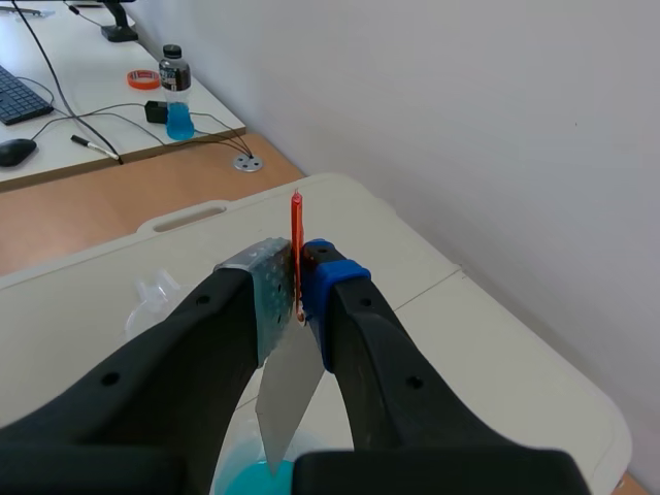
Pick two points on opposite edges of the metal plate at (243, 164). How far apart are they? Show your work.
Actual span ≈ 7.2 cm
Edges: (233, 162), (262, 162)
Span in the image = 262 - 233 = 29 px
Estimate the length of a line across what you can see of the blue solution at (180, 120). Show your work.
Actual span ≈ 9.2 cm
Edges: (180, 102), (180, 139)
Span in the image = 139 - 102 = 37 px
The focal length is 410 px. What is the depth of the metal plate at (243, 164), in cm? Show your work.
Distance from the camera = focal length × actual span / span in the image = 410 × 7.2 / 29 = 101.8 cm
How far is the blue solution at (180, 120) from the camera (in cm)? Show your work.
Distance from the camera = focal length × actual span / span in the image = 410 × 9.2 / 37 = 101.9 cm
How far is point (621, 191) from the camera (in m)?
0.515
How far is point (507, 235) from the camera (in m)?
0.663
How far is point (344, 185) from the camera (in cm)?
66.8
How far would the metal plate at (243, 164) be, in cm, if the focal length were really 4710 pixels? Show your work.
Distance from the camera = focal length × actual span / span in the image = 4710 × 7.2 / 29 = 1169.4 cm
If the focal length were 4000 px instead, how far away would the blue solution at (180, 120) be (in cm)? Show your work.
Distance from the camera = focal length × actual span / span in the image = 4000 × 9.2 / 37 = 994.6 cm
